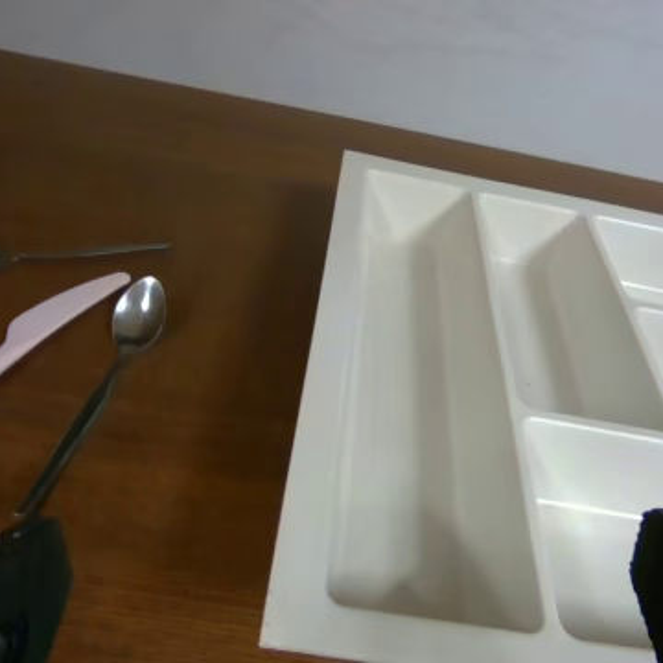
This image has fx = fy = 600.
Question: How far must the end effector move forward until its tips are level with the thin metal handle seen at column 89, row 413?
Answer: About 16.0 cm along the axis.

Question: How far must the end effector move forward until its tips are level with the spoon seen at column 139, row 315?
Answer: About 20.9 cm along the axis.

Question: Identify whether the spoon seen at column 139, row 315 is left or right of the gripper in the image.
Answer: Left, that's it.

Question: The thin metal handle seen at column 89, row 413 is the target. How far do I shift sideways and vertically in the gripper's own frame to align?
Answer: You'd move 12.3 cm left and 8.2 cm down.

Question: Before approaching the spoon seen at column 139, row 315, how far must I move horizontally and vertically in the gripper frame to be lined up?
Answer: Shift 11.1 cm left and 5.5 cm down.

